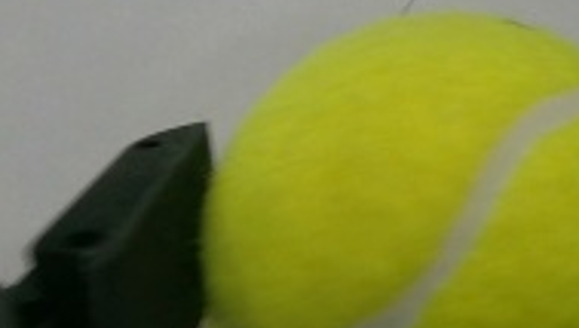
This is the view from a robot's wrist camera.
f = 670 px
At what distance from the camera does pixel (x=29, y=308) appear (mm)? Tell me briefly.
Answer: Looks like 78 millimeters.
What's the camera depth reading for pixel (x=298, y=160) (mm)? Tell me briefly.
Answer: 79 millimeters from the camera.
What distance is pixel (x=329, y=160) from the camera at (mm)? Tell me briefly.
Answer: 77 millimeters from the camera.
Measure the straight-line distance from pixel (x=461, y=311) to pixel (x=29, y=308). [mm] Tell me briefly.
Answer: It's about 48 millimeters.
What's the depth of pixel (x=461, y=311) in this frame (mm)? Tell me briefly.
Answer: I'd estimate 68 millimeters.
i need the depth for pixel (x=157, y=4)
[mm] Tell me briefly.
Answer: Maybe 145 millimeters.
